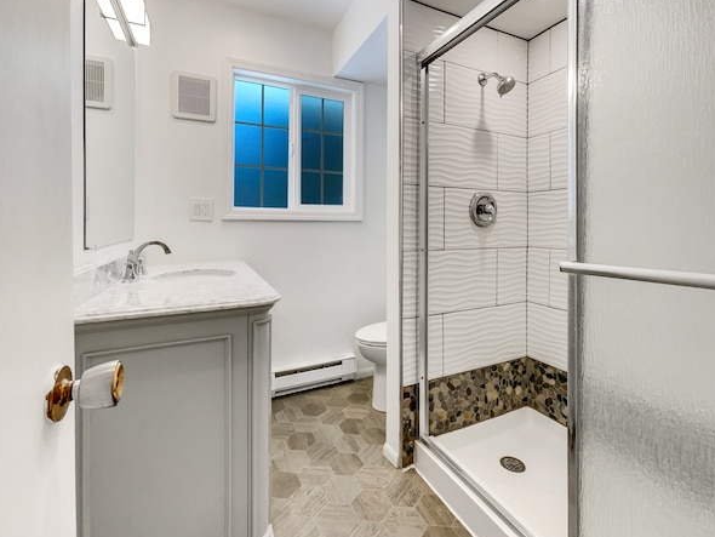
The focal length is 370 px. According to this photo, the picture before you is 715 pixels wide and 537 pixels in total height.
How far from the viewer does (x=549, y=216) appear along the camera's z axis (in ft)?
6.54

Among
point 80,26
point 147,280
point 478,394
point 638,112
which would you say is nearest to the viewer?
point 638,112

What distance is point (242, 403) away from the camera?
3.74 feet

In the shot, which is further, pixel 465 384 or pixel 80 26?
pixel 465 384

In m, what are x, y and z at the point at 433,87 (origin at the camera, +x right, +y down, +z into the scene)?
(0.35, -0.83, 1.70)

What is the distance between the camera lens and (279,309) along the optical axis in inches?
98.9

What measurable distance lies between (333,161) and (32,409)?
2.50 metres

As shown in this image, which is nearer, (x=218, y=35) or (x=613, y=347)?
(x=613, y=347)

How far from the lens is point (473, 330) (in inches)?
75.5

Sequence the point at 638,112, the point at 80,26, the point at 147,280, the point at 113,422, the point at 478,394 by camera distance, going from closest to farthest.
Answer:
the point at 638,112
the point at 113,422
the point at 80,26
the point at 147,280
the point at 478,394

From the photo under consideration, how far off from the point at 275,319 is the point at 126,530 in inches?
59.1

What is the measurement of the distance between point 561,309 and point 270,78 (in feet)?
7.45

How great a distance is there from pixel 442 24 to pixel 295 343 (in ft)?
6.70

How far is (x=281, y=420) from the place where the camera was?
7.19ft

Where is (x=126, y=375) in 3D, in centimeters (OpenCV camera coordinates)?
(-62, 28, 100)

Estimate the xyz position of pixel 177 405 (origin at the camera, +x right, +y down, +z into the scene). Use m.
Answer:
(-0.51, 0.39, 1.07)

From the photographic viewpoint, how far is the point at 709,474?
29.8 inches

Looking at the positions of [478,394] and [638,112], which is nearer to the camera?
[638,112]

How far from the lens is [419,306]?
1731 millimetres

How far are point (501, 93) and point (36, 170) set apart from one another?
6.42 ft

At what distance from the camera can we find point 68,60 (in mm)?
526

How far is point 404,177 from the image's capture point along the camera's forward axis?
5.49 feet

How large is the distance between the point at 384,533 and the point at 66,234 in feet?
4.62
